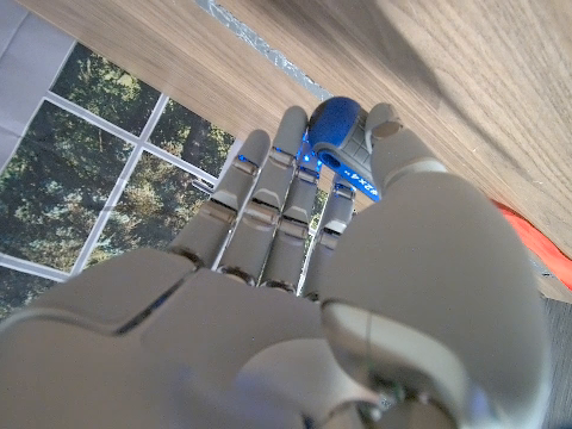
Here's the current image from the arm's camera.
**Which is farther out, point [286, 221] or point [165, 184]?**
point [165, 184]

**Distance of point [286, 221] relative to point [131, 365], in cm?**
9 cm

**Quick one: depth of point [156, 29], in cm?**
28 cm

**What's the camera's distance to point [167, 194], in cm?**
44 cm

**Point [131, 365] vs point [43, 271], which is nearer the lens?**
point [131, 365]

